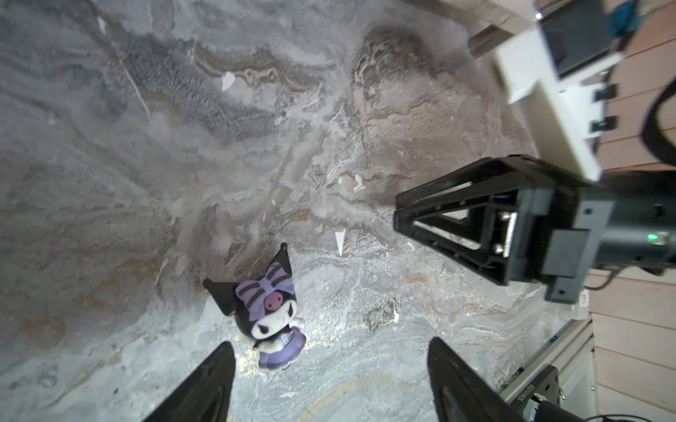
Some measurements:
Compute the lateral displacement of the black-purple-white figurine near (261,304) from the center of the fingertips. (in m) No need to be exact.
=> 0.04 left
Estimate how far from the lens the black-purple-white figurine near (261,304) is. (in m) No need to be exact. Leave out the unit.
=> 0.13
